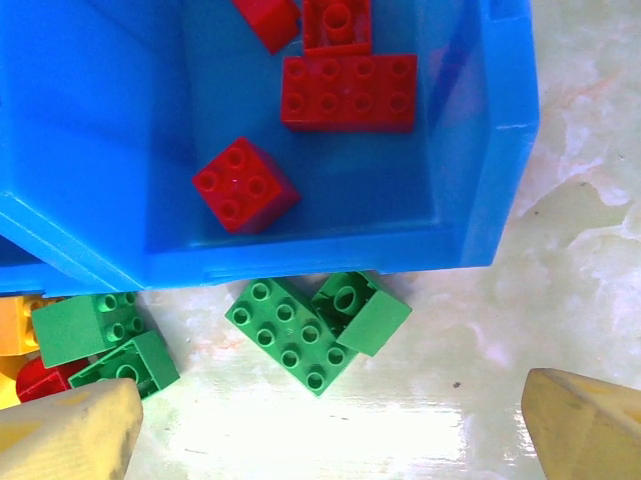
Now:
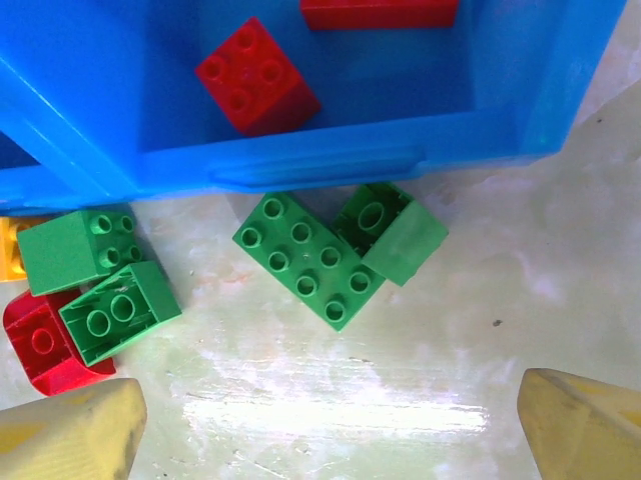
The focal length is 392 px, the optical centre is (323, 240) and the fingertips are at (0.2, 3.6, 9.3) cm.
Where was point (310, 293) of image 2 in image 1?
[294, 365]
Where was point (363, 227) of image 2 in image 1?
[338, 308]
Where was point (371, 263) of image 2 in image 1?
[344, 341]
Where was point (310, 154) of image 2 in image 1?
[290, 263]
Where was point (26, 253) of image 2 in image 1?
[39, 331]
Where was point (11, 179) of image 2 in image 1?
[25, 273]
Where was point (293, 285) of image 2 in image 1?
[279, 358]
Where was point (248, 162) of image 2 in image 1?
[238, 266]
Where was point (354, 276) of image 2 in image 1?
[330, 351]
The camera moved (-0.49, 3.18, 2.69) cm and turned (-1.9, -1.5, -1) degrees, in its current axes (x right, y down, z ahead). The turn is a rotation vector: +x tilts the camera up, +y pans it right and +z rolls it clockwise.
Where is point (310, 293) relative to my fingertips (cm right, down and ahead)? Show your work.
Match in image 1: (294, 365)
Lens distortion: small
With the camera's turn undone = (294, 365) rotated by (1.9, 1.5, 1) degrees = (302, 350)
Disparity in y = 350 - 293 = 57 px
Pixels from centre = 350 - 240 = 110 px
Depth = (focal length * move down - pixels from centre * move ahead) / disparity = (392 * 3.18 - 110 * 2.69) / 57 = (1246.56 - 295.9) / 57 = 950.66 / 57 = 16.7 cm
Right of the camera = (x - centre x) * depth / focal length = (310 - 323) * 16.7 / 392 = -0.6 cm
Down from the camera = (y - centre y) * depth / focal length = (293 - 240) * 16.7 / 392 = 2.3 cm
From the fingertips = (right, down, depth) - fingertips = (-0.6, 2.3, 16.7) - (0.2, 3.6, 9.3) = (-0.8, -1.3, 7.4) cm
Would the fingertips close on that exact spot? no
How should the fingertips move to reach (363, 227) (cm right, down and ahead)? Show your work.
Match in image 1: (338, 308)
Lens distortion: small
With the camera's turn undone = (338, 308) rotated by (1.9, 1.5, 1) degrees = (347, 295)
Disparity in y = 295 - 227 = 68 px
Pixels from centre = 295 - 240 = 55 px
Depth = (focal length * move down - pixels from centre * move ahead) / disparity = (392 * 3.18 - 55 * 2.69) / 68 = (1246.56 - 147.95) / 68 = 1098.61 / 68 = 16.2 cm
Right of the camera = (x - centre x) * depth / focal length = (363 - 323) * 16.2 / 392 = 1.7 cm
Down from the camera = (y - centre y) * depth / focal length = (227 - 240) * 16.2 / 392 = -0.5 cm
From the fingertips = (right, down, depth) - fingertips = (1.7, -0.5, 16.2) - (0.2, 3.6, 9.3) = (1.5, -4.1, 6.9) cm
Would the fingertips close on that exact spot? no
